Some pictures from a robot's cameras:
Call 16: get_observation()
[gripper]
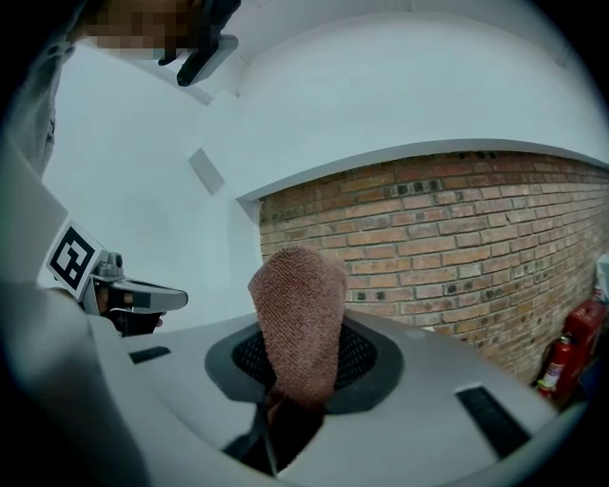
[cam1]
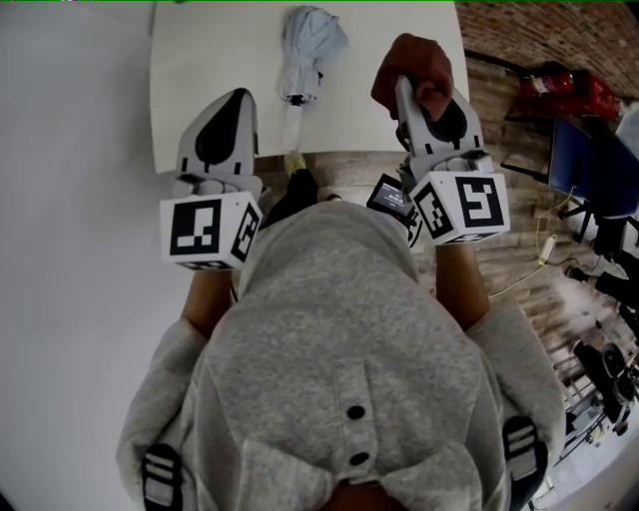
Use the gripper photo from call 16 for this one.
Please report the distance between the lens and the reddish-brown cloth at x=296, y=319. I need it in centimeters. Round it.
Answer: 6 cm
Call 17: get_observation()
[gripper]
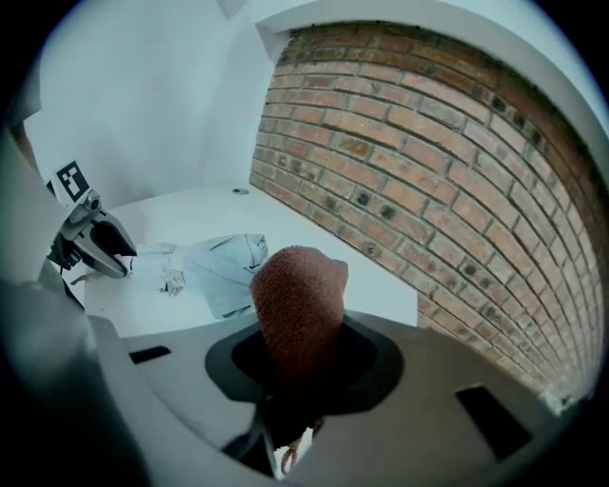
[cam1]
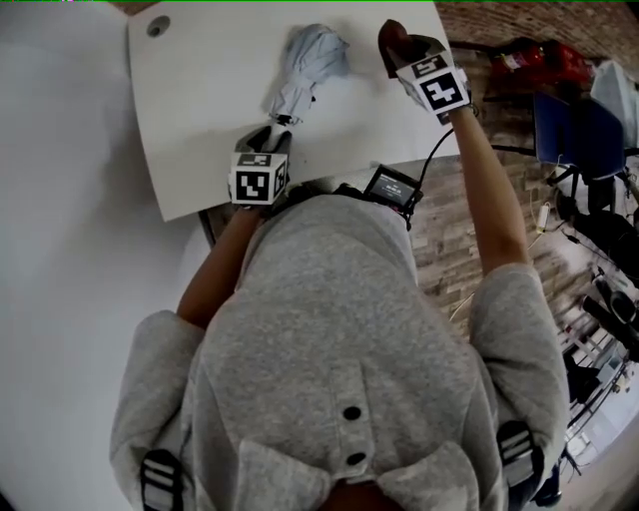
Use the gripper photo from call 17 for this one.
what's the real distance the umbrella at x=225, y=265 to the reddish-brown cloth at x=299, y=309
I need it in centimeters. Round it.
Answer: 15 cm
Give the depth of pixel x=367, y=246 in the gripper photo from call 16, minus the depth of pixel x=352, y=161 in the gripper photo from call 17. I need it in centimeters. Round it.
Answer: 19 cm
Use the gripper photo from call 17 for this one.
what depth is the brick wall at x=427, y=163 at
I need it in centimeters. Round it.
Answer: 27 cm
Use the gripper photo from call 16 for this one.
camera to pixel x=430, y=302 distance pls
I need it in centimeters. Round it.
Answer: 43 cm
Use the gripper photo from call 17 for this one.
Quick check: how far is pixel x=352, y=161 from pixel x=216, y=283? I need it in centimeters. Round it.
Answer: 43 cm
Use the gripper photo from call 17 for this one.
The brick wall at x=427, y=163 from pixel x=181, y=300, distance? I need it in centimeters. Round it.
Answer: 57 cm
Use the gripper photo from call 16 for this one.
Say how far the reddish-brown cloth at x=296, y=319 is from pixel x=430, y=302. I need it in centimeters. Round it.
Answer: 65 cm
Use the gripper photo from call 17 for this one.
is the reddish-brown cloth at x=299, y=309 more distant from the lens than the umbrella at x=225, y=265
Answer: No
